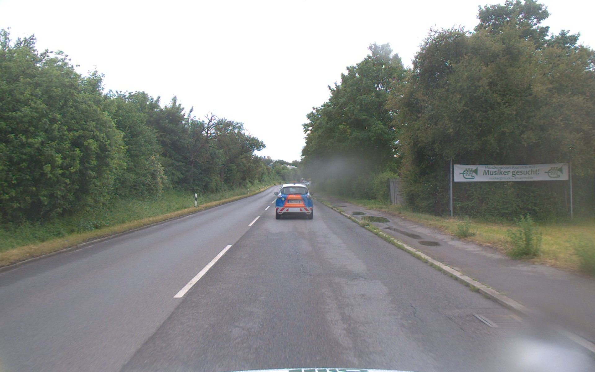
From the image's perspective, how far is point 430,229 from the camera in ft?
54.6

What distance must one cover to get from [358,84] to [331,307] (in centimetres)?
4283

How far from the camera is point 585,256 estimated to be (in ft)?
25.9

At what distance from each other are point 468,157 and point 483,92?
304 cm

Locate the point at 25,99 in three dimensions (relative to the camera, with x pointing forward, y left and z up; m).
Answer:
(17.22, 9.52, 2.75)

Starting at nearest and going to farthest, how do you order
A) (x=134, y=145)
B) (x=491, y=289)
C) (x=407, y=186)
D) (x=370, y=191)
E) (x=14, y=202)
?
(x=491, y=289), (x=14, y=202), (x=407, y=186), (x=134, y=145), (x=370, y=191)

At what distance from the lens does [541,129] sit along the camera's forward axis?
2031 centimetres

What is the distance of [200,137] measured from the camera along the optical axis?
4887 cm

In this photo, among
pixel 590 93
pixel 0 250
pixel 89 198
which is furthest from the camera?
pixel 590 93

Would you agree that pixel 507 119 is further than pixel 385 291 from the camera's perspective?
Yes

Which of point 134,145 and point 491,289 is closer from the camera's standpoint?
point 491,289

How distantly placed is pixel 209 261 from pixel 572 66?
17899 millimetres

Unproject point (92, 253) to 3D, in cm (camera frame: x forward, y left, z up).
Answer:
(1295, 543, -175)

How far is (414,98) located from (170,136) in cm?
3082

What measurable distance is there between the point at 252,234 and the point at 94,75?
1909 centimetres

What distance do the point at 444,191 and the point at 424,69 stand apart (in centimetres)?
505

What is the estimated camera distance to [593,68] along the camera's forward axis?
67.7 feet

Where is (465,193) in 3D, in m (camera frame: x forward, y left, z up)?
(21.29, -6.93, -0.43)

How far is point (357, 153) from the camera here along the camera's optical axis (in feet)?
158

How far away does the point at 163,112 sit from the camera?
4824 centimetres

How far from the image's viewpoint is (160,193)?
38070mm

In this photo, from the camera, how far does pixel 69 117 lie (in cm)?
1720

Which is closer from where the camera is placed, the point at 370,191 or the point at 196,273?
the point at 196,273
